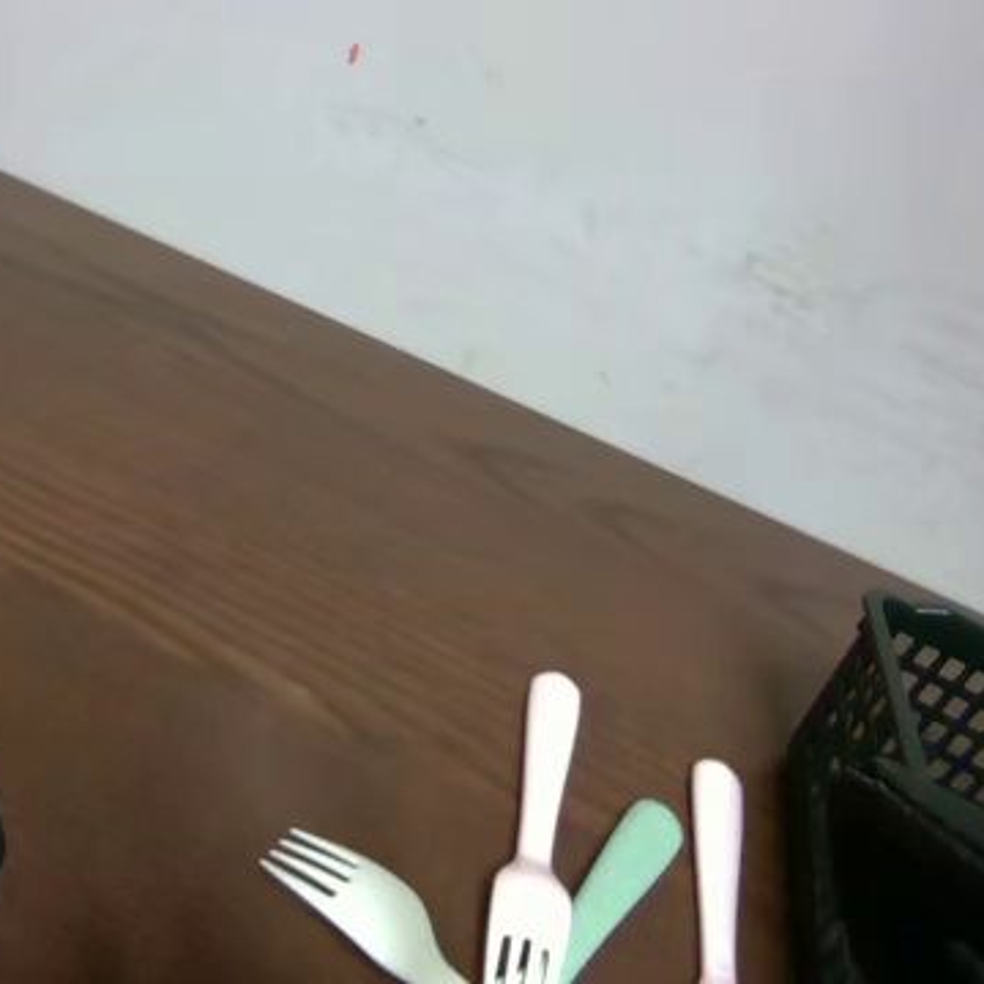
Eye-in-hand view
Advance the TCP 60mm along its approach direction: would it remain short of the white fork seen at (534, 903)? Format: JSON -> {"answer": true}
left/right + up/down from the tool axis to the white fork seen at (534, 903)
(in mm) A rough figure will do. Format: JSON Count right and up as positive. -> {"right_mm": 45, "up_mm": -185}
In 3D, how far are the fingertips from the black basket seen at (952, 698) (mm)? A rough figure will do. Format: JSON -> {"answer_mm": 378}
